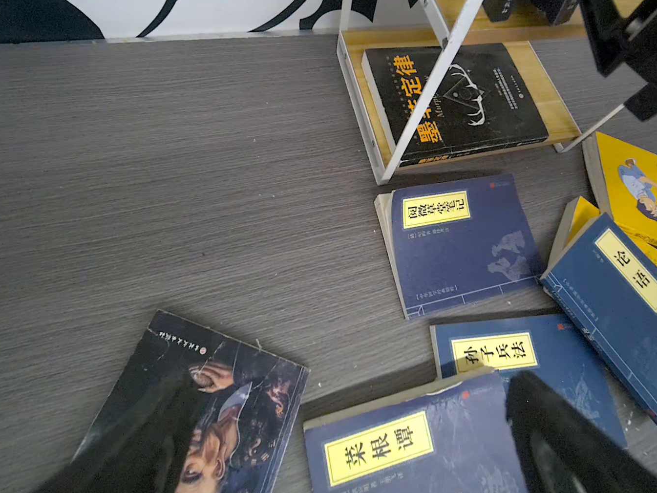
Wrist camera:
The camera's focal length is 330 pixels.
Q1. How far does the navy book seen at <651, 335> sit to either side of the jaws? Roughly is fine.
A1. 325 millimetres to the right.

Q2. gripper has to go left to reach the dark blue portrait book seen at <540, 345>?
A2. No.

Q3. Along the approach axis only, how far from the fingertips to the navy book seen at <651, 335>? Roughly is fine.
A3. 189 millimetres.

